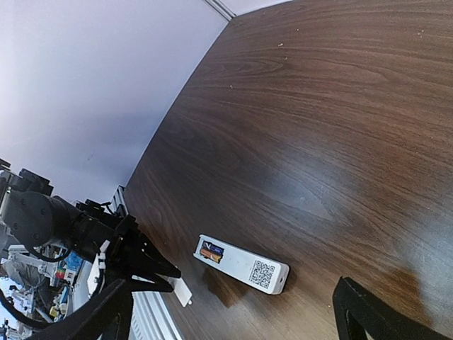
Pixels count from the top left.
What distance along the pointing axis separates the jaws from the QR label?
11.6 centimetres

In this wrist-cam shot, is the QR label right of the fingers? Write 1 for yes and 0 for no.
1

